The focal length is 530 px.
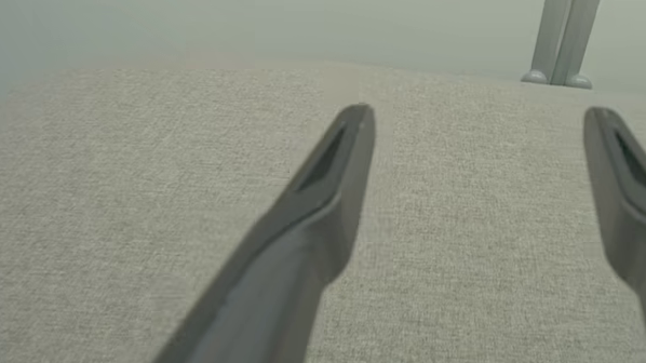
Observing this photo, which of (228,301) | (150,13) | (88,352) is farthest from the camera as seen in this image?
(150,13)

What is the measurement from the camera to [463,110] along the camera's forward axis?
390mm

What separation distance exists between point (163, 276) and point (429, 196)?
139mm

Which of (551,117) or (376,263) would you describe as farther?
(551,117)

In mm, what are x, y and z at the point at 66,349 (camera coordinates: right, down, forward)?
(-100, 66, 254)

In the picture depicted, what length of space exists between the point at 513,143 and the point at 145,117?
25.1cm

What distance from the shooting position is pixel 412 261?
272 mm

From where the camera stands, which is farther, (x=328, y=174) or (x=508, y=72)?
(x=508, y=72)

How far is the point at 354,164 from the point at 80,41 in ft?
2.803

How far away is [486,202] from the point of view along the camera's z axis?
30.1 centimetres

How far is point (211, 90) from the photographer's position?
421mm

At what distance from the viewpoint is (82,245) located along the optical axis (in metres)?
0.299

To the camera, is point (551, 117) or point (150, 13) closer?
point (551, 117)

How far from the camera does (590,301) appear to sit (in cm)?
24.5

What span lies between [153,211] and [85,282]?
4.9cm

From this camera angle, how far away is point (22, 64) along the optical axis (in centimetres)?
89.0

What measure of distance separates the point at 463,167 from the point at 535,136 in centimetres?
7.1

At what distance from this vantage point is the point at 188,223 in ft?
1.004

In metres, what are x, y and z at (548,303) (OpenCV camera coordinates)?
(0.107, 0.060, 0.247)

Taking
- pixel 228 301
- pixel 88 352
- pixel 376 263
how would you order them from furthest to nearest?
1. pixel 376 263
2. pixel 88 352
3. pixel 228 301

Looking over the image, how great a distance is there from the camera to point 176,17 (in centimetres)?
79.0

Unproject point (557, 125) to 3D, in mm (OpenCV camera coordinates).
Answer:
(175, -39, 371)

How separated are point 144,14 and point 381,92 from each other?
1.678ft
